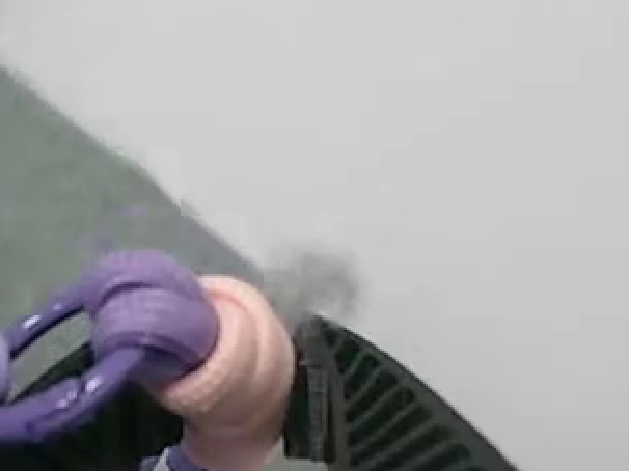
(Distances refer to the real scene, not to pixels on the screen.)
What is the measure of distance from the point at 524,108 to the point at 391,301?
139 millimetres

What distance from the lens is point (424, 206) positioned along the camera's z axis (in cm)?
51.5

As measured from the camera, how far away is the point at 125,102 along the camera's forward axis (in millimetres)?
590

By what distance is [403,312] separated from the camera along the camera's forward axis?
542 millimetres

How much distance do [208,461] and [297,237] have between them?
43.8 cm

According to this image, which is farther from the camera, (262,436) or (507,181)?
(507,181)

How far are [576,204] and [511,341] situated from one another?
8.7 centimetres

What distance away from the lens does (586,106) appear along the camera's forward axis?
0.457m

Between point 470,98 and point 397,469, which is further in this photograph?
point 470,98

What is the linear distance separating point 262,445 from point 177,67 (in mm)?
466

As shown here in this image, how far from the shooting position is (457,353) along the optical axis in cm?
53.4

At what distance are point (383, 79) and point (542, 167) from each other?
9.7 cm

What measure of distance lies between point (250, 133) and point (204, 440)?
17.56 inches

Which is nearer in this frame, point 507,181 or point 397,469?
point 397,469

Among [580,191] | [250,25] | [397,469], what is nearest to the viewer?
[397,469]

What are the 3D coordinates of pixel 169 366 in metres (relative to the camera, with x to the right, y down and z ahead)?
(-0.016, 0.014, 0.105)

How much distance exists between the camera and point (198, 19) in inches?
21.51

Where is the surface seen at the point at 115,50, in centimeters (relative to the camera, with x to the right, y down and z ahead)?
(-12.6, -11.7, 58.2)

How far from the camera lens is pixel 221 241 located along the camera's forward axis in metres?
0.581

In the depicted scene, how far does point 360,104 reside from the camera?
20.26 inches

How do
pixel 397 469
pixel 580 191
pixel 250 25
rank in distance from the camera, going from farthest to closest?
pixel 250 25 → pixel 580 191 → pixel 397 469

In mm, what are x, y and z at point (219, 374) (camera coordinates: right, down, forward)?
(-11, 15, 106)

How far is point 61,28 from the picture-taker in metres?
0.597
